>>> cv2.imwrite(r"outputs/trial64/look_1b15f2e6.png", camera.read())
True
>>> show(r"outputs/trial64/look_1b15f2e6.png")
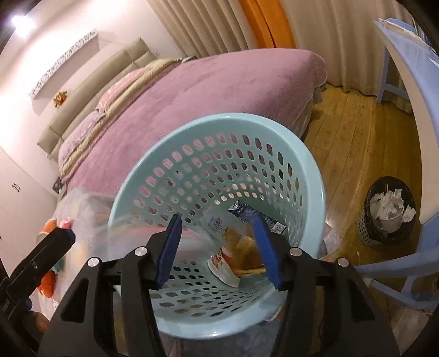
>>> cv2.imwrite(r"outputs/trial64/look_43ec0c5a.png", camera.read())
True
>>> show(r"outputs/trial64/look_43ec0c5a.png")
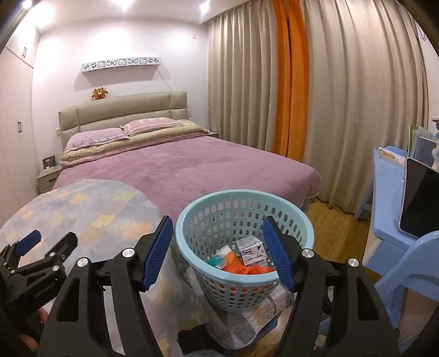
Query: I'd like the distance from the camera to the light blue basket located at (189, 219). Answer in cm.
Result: 34.7
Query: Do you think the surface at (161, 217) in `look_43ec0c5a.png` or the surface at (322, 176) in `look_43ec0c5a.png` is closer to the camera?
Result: surface at (161, 217) in `look_43ec0c5a.png`
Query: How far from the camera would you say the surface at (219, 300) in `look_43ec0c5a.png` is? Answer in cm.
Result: 28.9
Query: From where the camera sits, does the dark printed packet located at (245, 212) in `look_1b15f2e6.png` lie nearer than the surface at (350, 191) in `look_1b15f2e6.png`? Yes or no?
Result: yes
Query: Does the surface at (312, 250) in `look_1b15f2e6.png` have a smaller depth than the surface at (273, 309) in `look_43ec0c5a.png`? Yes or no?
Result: yes
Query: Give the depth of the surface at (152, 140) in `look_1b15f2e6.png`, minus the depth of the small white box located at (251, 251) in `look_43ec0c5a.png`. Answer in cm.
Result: 32.2
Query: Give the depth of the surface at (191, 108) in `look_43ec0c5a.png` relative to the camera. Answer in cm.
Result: 258.5
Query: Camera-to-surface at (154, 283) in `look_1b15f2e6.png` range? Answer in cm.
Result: 6.1
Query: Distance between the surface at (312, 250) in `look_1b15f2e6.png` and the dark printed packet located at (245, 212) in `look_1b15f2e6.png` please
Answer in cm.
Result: 25.1
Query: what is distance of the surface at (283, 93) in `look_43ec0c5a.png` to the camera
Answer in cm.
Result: 161.9
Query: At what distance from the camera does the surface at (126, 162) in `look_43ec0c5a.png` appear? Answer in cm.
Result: 118.6
